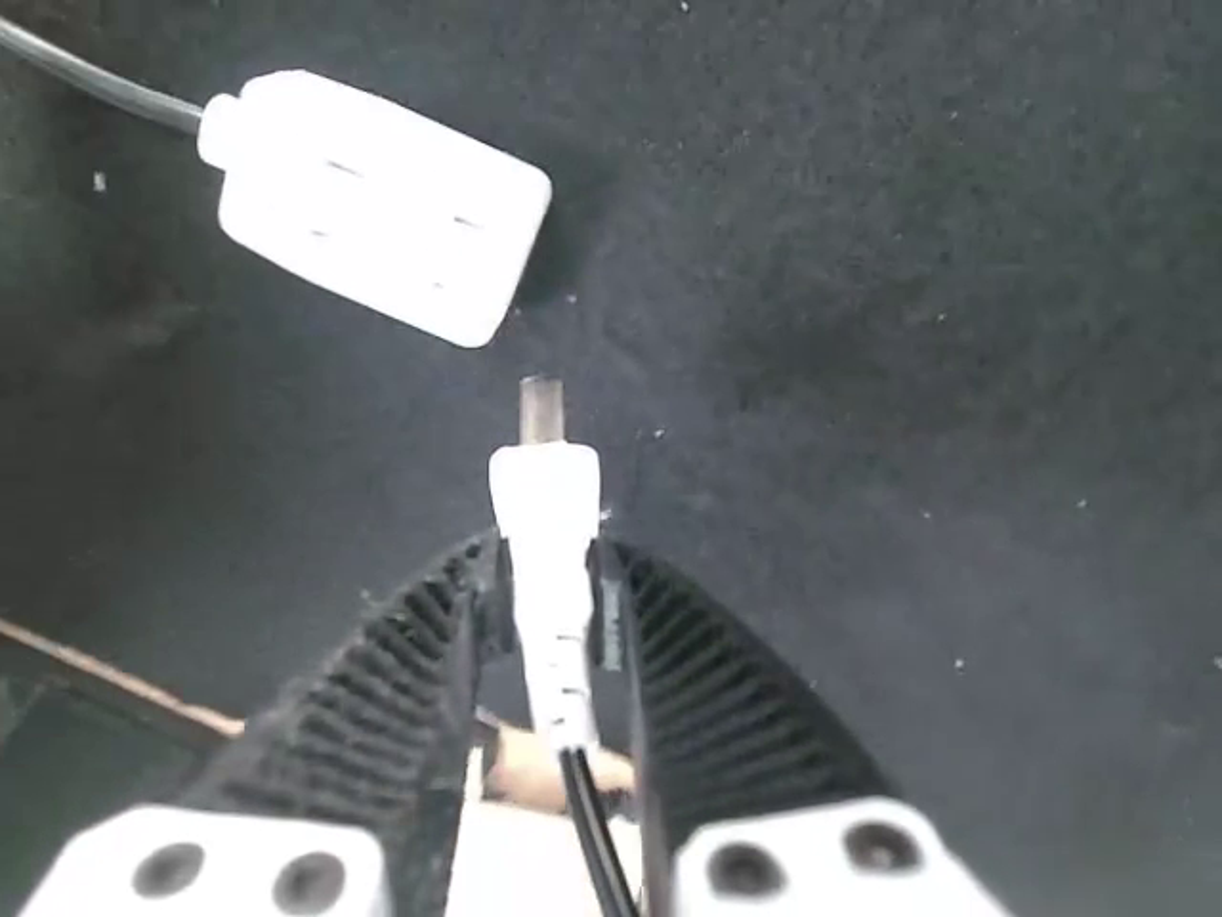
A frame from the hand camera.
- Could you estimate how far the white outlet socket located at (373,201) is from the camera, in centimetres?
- Estimated at 14.0 cm.
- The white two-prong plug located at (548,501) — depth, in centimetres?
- About 12.9 cm from the camera.
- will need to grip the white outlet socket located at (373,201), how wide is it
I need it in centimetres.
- Something like 3.2 cm.
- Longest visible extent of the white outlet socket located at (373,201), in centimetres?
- close to 5.8 cm
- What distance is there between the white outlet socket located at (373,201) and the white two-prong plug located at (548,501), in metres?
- Looks like 0.057 m.
